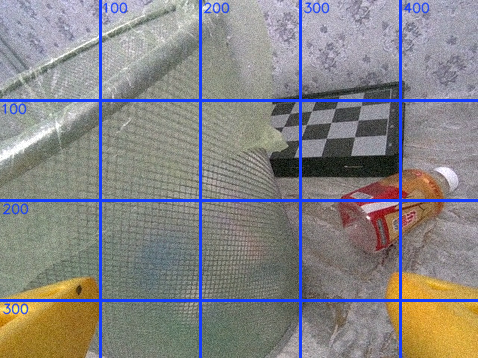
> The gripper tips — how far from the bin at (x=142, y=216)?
0.061 m
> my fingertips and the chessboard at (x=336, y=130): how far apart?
0.388 m
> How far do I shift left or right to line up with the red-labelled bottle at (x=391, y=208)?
0.147 m right
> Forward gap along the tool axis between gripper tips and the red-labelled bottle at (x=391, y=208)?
0.174 m
